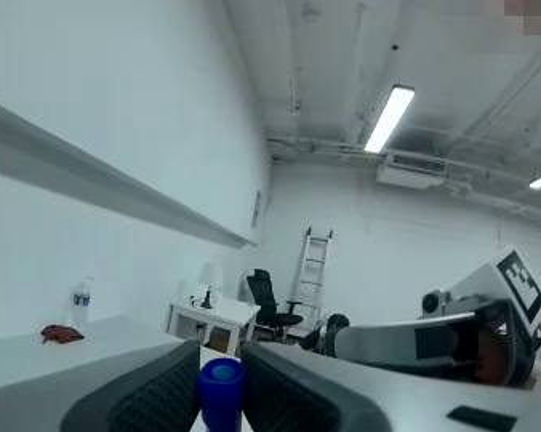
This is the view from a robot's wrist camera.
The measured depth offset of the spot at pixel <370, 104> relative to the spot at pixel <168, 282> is 1.28 meters.
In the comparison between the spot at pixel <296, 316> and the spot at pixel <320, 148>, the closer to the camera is the spot at pixel <296, 316>.
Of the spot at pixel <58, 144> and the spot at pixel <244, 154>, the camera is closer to the spot at pixel <58, 144>.
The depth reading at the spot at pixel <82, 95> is 0.54 meters.
